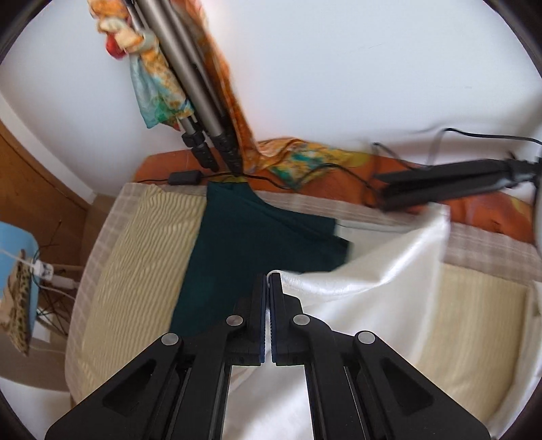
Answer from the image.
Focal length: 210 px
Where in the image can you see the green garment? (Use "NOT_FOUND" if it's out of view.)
<244, 244>
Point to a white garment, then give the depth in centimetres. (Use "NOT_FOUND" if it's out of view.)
<366, 298>, 15.2 cm
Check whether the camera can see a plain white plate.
no
